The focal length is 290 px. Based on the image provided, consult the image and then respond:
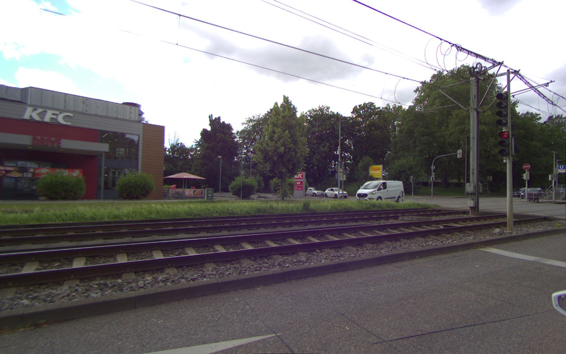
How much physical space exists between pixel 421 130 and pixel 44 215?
173 ft

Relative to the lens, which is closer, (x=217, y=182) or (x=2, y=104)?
(x=2, y=104)

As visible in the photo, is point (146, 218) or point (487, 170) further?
point (487, 170)

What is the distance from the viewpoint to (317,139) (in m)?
58.4

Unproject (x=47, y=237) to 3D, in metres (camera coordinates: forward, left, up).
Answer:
(6.78, 5.57, -1.30)

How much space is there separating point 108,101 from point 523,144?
71.7m

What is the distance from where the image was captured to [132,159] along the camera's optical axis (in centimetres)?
3032

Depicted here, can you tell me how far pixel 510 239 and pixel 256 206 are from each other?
890cm

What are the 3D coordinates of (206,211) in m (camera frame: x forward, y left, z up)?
(11.38, 3.09, -1.22)

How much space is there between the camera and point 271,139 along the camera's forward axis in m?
26.7

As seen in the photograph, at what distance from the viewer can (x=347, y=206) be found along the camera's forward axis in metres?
15.3

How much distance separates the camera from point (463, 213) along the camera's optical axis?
14691mm

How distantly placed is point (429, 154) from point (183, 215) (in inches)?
2076

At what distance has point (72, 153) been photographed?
88.5 ft

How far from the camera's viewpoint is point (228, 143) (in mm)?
51619

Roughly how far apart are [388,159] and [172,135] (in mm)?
56000

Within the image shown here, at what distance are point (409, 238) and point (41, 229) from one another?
9.98 meters

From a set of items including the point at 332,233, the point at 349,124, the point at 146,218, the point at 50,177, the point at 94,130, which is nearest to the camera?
the point at 332,233

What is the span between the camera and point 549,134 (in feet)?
206

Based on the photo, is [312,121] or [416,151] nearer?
[416,151]

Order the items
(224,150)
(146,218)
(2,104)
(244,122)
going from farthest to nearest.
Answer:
(244,122) > (224,150) > (2,104) > (146,218)

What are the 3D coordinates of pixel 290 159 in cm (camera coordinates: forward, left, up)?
(2588, -50, 169)

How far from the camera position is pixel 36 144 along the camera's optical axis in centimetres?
2229
